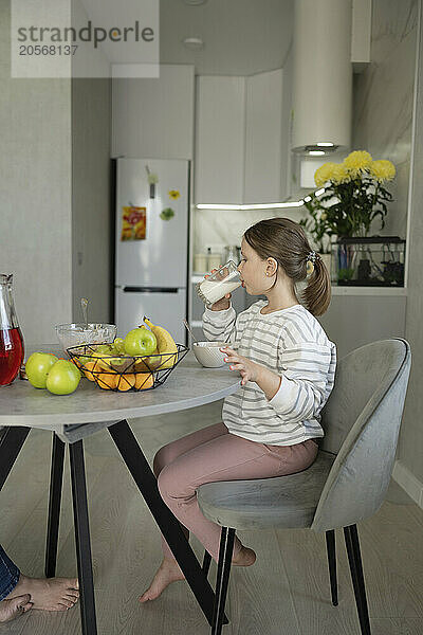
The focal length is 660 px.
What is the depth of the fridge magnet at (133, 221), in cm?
542.2
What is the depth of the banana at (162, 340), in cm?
151.9
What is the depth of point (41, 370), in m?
1.40
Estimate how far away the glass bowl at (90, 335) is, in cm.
162.5
